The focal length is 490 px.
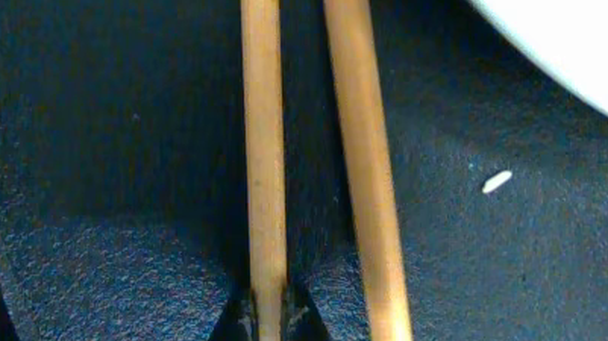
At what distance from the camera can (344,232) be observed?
10.6 cm

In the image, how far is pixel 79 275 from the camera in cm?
10.0

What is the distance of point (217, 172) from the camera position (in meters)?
0.101

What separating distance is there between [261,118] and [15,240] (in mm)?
55

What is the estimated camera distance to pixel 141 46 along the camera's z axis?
0.095 m

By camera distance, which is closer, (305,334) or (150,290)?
(305,334)

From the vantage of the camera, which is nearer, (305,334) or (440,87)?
(305,334)

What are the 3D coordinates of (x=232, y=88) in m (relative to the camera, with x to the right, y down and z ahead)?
(-0.015, -0.017, 0.100)

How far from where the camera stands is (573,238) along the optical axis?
0.372 ft

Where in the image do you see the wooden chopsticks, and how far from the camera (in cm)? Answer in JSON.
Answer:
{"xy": [261, 91], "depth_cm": 9.8}

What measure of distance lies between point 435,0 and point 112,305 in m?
0.093

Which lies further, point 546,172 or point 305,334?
point 546,172

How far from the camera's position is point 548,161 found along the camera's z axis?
0.361 ft

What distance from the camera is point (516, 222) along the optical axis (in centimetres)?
11.2

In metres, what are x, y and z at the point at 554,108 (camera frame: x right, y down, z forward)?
(0.053, -0.013, 0.108)

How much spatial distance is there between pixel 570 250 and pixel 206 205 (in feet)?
0.266

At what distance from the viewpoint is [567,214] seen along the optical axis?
0.369 feet

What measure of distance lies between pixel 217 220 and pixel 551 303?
7.7 cm
